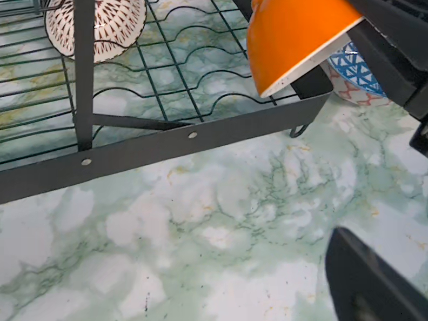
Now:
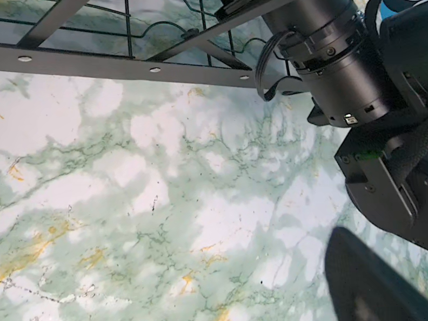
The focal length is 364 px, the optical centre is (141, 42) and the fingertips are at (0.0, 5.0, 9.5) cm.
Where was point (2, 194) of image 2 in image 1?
out of view
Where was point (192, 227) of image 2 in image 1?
[200, 319]
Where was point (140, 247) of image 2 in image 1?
out of view
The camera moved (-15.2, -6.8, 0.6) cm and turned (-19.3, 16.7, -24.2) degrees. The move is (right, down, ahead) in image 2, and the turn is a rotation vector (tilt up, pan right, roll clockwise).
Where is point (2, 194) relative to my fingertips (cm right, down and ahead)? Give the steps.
Same point in image 1: out of view, so can't triangulate
Depth by eye ~ 24.4 cm
Right of the camera ~ -9.4 cm
Down from the camera ~ 9.6 cm
Offset = (right, down, depth) - fingertips = (-9.4, 9.6, 24.4) - (0.0, 5.0, 9.5) = (-9.4, 4.6, 14.9) cm
Is that point where the fingertips would close? no
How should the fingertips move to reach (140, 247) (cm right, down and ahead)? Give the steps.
Same point in image 1: out of view, so can't triangulate
Depth by eye ~ 28.7 cm
Right of the camera ~ -0.1 cm
Down from the camera ~ 15.2 cm
Offset = (right, down, depth) - fingertips = (-0.1, 15.2, 28.7) - (0.0, 5.0, 9.5) = (-0.1, 10.2, 19.2) cm
Is that point where the fingertips would close? no
